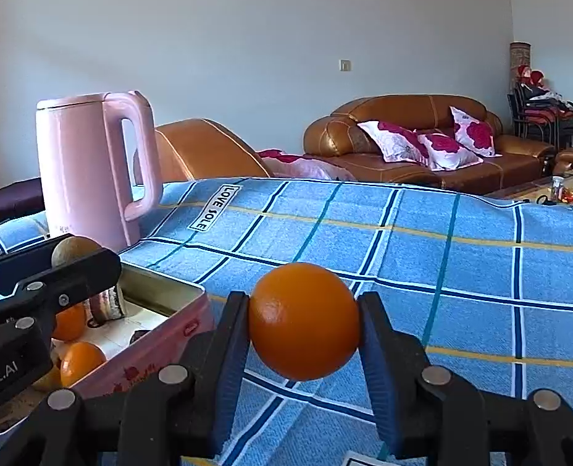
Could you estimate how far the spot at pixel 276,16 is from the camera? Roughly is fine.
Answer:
92 inches, roughly.
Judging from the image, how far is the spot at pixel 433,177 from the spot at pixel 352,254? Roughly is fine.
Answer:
Straight line: 77 inches.
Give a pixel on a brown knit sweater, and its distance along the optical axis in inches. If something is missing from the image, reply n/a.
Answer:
n/a
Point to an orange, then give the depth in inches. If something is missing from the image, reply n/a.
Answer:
304,322, 4 inches
